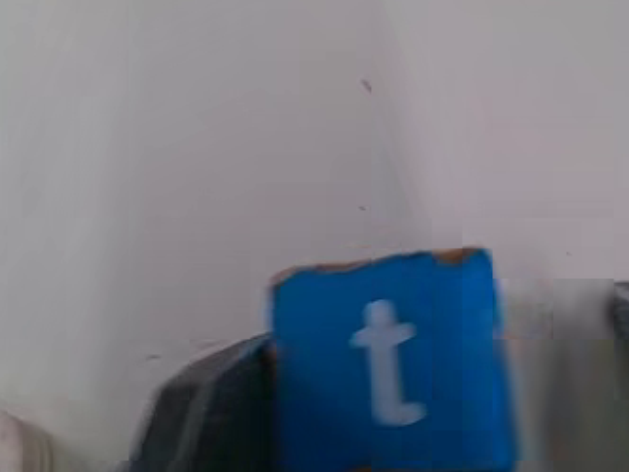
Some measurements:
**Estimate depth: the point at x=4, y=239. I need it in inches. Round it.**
5 inches or so.

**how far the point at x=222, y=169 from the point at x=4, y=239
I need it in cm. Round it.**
~4 centimetres

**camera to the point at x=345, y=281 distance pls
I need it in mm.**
About 101 millimetres.

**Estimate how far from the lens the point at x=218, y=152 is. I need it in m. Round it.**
Approximately 0.12 metres.

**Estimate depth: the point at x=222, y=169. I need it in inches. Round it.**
It's 5 inches away.

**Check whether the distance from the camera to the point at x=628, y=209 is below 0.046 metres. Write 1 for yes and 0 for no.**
0

